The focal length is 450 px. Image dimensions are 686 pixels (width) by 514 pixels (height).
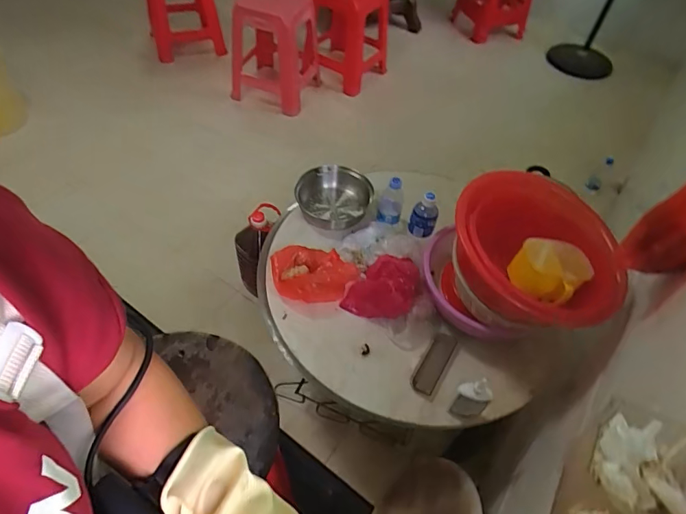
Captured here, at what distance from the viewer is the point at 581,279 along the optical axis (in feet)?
2.805

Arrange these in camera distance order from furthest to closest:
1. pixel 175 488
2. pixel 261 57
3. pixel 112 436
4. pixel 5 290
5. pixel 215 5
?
pixel 261 57
pixel 215 5
pixel 112 436
pixel 175 488
pixel 5 290

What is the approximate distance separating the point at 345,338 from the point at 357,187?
47.2 cm

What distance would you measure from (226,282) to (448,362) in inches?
38.97

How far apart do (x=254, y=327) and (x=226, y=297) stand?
0.184 metres

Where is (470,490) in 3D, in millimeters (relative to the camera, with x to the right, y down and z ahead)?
(282, 517, 987)

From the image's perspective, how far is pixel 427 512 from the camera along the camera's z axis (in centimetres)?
104.3

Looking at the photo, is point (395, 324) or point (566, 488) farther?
point (395, 324)

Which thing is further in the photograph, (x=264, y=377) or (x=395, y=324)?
(x=395, y=324)

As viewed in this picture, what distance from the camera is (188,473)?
319 millimetres

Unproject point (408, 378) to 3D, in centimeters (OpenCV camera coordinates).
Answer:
(14.2, 26.4, 96.5)

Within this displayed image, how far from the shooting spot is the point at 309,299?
3.429 ft

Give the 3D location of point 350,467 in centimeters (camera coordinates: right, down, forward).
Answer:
(2.1, 61.6, 130.2)

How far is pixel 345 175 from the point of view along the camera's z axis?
1.303 metres

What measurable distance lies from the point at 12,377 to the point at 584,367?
3.728 feet

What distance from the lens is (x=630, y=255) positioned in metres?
0.740

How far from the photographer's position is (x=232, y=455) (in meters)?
0.343

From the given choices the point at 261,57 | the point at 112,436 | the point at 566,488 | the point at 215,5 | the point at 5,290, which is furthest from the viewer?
the point at 261,57

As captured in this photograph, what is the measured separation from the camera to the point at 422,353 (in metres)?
0.987

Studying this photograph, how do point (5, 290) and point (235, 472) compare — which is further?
point (235, 472)

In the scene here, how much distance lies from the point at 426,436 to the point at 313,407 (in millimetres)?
363

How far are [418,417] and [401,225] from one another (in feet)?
1.707

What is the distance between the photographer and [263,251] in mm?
1327
